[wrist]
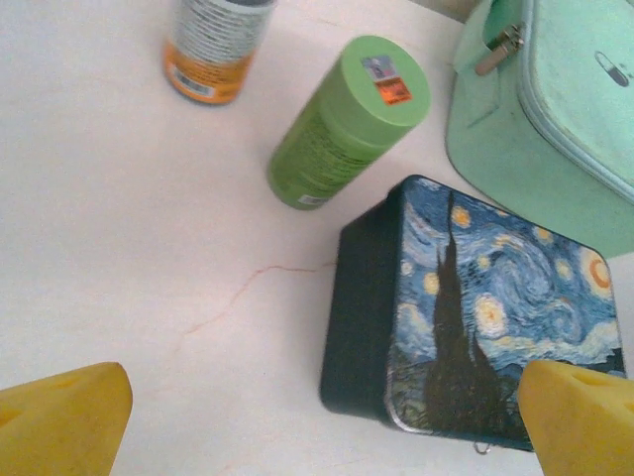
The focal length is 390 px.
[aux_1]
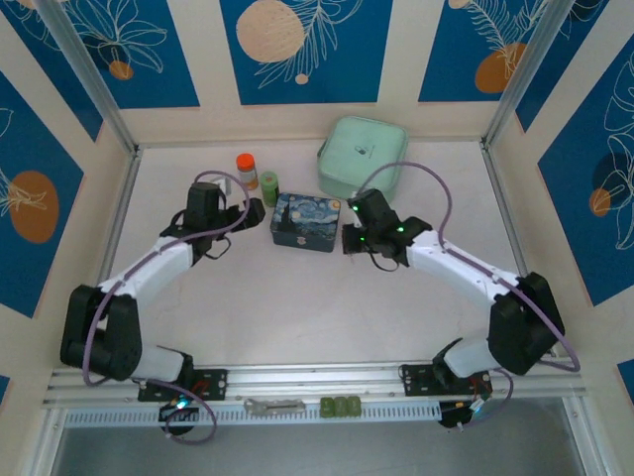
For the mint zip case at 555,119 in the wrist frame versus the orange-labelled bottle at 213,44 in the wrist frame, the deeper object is the mint zip case.
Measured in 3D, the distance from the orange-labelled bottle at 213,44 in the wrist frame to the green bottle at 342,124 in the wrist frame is 8.8 cm.
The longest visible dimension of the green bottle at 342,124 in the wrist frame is 11.2 cm.
